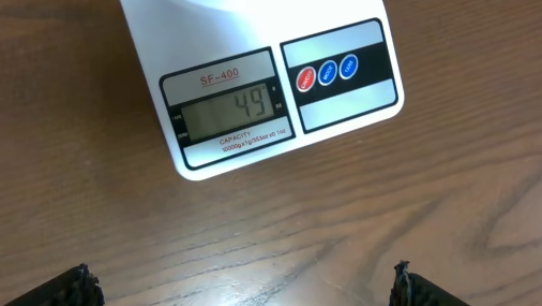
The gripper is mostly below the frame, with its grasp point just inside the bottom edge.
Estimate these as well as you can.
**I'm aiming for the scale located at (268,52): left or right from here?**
right

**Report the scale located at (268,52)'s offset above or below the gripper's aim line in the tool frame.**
up 1.7 inches

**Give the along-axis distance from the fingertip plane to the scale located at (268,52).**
approx. 5.6 inches

